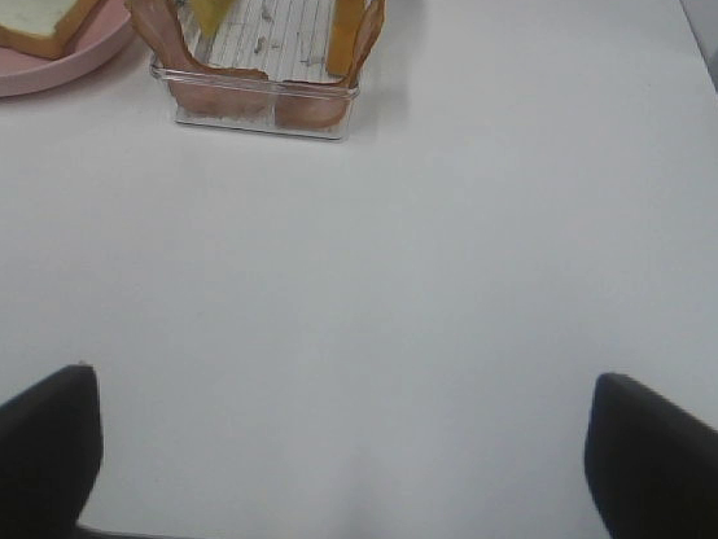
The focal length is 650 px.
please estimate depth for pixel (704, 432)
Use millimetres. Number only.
98
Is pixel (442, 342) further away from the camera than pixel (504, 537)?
yes
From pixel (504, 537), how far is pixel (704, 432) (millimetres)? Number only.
238
